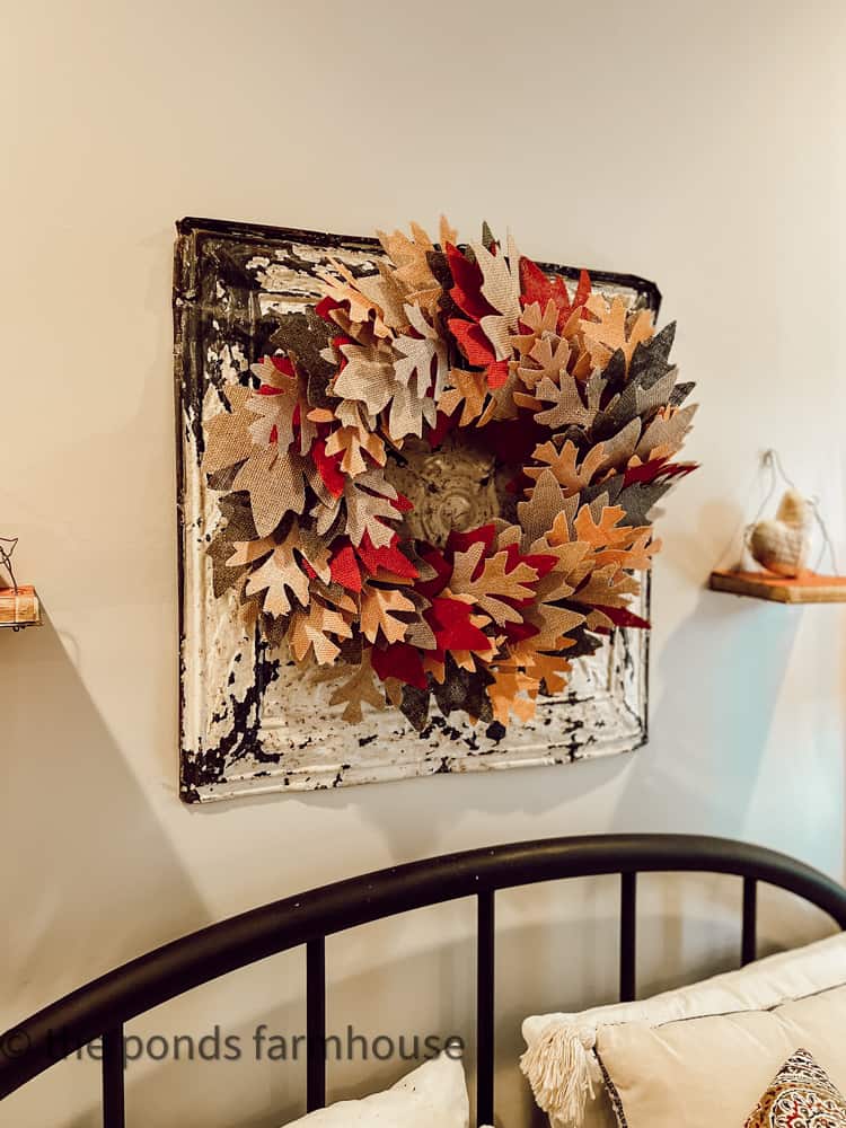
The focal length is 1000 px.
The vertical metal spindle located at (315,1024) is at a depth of 42 inches.
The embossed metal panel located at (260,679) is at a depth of 43 inches.
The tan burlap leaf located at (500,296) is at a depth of 40 inches.
